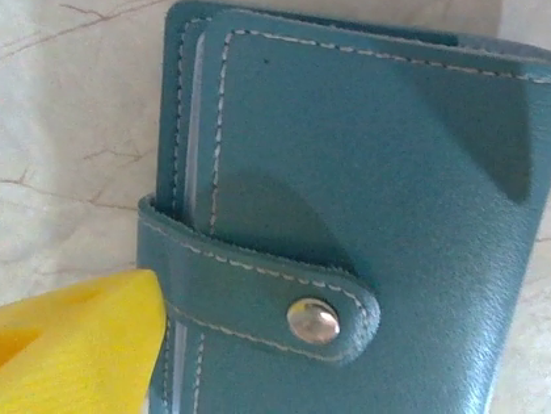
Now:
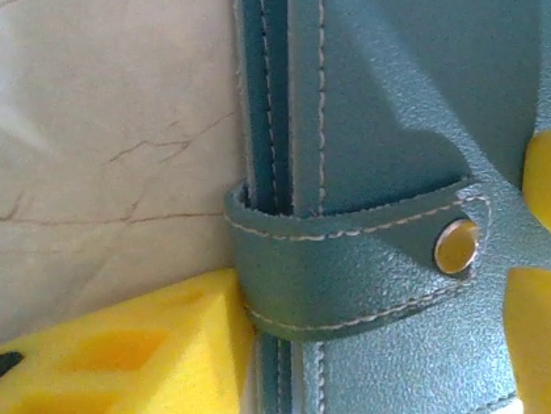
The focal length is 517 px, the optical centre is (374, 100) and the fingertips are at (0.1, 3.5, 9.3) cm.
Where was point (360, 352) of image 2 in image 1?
[235, 363]
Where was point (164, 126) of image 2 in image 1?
[122, 142]
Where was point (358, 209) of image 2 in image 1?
[231, 243]
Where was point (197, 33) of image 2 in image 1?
[146, 79]
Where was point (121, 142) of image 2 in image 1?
[91, 147]
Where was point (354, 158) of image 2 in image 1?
[241, 204]
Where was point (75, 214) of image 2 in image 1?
[59, 190]
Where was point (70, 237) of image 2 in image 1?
[55, 204]
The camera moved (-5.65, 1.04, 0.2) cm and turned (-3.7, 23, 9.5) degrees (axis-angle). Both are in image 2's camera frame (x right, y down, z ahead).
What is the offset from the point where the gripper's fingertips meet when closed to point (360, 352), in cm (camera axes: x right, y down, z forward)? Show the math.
Same point in image 1: (235, 363)
Lens distortion: small
Corrected for the turn = (235, 363) rotated by (3.7, -23, -9.5) degrees = (37, 410)
Disparity in x = 37 − 360 = -323 px
Pixels from centre = 37 − 374 = -337 px
Depth = (focal length × move right − pixels from centre × move ahead) / disparity = (517 × (-5.65) − (-337) × 0.2) / (-323) = (-2921.05 − (-67.4)) / (-323) = -2853.65 / (-323) = 8.8 cm
Right of the camera = (x − centre x) × depth / focal length = (360 − 374) × 8.8 / 517 = -0.2 cm
Down from the camera = (y − centre y) × depth / focal length = (352 − 100) × 8.8 / 517 = 4.3 cm
From the fingertips = (right, down, depth) − fingertips = (-0.2, 4.3, 8.8) − (0.1, 3.5, 9.3) = (-0.3, 0.8, -0.5) cm
Would the fingertips close on that exact spot? yes
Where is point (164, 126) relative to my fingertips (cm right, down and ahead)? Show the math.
Same point in image 1: (122, 142)
Lens distortion: small
Corrected for the turn = (122, 142) rotated by (3.7, -23, -9.5) degrees = (-202, 194)
Disparity in x = -202 − 164 = -366 px
Pixels from centre = -202 − 374 = -576 px
Depth = (focal length × move right − pixels from centre × move ahead) / disparity = (517 × (-5.65) − (-576) × 0.2) / (-366) = (-2921.05 − (-115.2)) / (-366) = -2805.85 / (-366) = 7.7 cm
Right of the camera = (x − centre x) × depth / focal length = (164 − 374) × 7.7 / 517 = -3.1 cm
Down from the camera = (y − centre y) × depth / focal length = (126 − 100) × 7.7 / 517 = 0.4 cm
From the fingertips = (right, down, depth) − fingertips = (-3.1, 0.4, 7.7) − (0.1, 3.5, 9.3) = (-3.2, -3.1, -1.6) cm
Would the fingertips close on that exact spot? no
